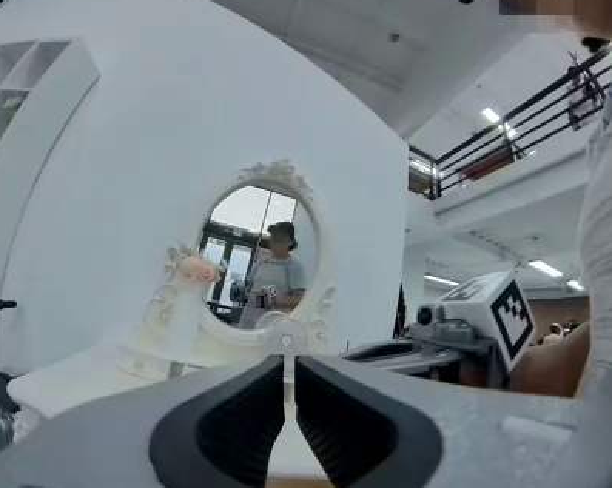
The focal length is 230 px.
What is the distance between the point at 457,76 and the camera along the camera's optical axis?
9.938ft

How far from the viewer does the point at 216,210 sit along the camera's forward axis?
0.84 metres

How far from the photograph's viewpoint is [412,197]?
3347 millimetres

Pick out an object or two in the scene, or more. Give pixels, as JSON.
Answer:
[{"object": "mirror", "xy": [258, 247]}]

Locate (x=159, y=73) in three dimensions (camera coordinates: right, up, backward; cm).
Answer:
(-70.4, 84.9, -85.7)

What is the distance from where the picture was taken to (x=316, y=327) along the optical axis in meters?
0.84

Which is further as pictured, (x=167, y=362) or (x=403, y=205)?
(x=403, y=205)

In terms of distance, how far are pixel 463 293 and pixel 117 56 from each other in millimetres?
1685

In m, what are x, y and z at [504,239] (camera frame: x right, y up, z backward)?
(3.486, 0.076, -3.435)

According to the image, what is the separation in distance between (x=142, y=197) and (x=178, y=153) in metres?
0.23

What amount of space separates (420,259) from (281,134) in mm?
4745

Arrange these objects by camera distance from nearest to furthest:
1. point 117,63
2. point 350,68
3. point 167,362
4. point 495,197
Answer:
1. point 167,362
2. point 117,63
3. point 495,197
4. point 350,68

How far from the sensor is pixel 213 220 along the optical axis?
2.733ft

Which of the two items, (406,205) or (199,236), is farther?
(406,205)

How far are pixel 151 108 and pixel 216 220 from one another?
619 millimetres

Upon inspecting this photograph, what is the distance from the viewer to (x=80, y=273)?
62.7 cm

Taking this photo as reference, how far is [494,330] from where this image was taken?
0.483ft

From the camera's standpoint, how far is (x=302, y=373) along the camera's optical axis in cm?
9.5
